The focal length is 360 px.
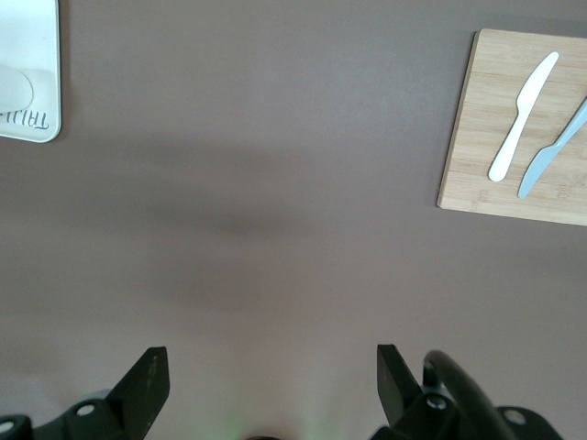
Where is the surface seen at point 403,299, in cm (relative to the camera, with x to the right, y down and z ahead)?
(17.3, 12.6, 57.1)

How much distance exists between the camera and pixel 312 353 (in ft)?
1.98

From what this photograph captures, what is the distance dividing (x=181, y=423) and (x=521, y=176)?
2.332 ft

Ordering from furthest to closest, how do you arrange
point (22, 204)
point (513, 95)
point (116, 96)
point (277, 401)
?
point (277, 401)
point (22, 204)
point (116, 96)
point (513, 95)

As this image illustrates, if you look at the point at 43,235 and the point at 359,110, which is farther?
the point at 43,235

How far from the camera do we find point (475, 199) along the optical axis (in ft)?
1.68

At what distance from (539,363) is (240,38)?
697 mm

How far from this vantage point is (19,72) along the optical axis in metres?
0.49

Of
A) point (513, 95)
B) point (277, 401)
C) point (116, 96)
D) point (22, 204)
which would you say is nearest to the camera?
point (513, 95)

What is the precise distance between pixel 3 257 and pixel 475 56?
2.547 ft

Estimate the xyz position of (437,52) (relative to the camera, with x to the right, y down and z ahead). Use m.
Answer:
(0.190, -0.227, 0.473)

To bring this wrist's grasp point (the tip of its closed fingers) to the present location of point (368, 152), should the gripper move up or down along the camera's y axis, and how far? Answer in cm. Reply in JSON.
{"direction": "up", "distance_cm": 15.9}

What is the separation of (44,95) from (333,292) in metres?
0.52

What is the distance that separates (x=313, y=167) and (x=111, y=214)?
0.32 metres

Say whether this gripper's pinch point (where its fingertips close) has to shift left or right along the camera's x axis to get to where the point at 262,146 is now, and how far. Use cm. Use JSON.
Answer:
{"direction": "left", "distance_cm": 3.7}

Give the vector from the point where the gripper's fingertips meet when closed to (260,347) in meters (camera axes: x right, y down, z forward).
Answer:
(-0.048, 0.156, 0.441)

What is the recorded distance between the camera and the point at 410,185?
522 mm

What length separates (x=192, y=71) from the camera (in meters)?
0.49

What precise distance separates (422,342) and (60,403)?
0.67m

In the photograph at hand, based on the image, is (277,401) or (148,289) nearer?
(148,289)

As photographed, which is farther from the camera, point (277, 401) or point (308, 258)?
point (277, 401)

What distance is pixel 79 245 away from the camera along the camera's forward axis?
56.7 centimetres

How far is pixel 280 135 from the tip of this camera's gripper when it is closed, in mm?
392

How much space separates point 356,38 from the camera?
1.547 feet

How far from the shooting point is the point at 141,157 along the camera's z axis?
525 millimetres

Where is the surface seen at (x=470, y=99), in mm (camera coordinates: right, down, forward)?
(236, -165, 476)

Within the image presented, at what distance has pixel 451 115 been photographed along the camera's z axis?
493mm
